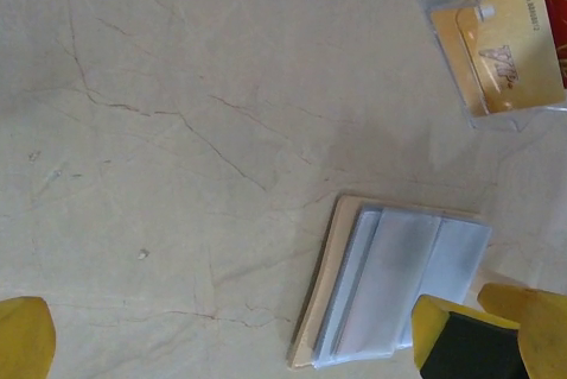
**Which sideways move, left or right, lines the gripper up with the gold card?**
Right.

**Would 0.08m of travel straight ahead put the fingertips further forward than the gold card?**
No.

